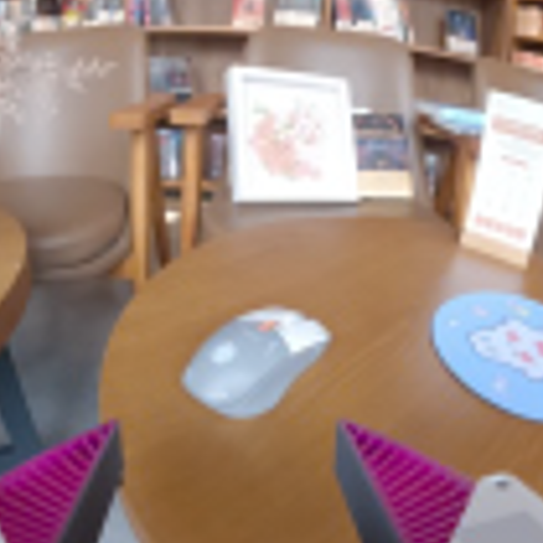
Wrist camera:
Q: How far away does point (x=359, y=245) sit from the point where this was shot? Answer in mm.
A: 564 mm.
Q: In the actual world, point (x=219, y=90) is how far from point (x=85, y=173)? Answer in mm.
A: 1215 mm.
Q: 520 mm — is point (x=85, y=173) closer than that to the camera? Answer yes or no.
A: No.
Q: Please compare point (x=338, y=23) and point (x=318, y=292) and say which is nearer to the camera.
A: Point (x=318, y=292).
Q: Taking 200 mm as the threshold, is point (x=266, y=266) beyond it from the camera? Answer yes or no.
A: Yes.
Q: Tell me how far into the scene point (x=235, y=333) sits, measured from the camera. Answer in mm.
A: 328 mm.
